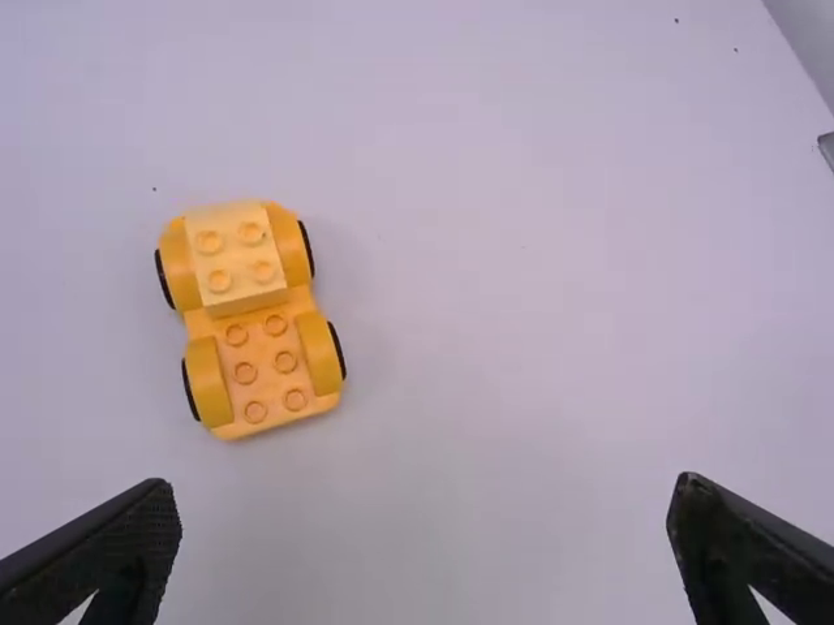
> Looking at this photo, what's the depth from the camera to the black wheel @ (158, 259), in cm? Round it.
20 cm
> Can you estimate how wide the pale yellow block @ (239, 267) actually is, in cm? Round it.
3 cm
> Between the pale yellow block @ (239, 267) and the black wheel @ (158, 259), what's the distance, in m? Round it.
0.03 m
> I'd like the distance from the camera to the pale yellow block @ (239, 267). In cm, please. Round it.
19 cm
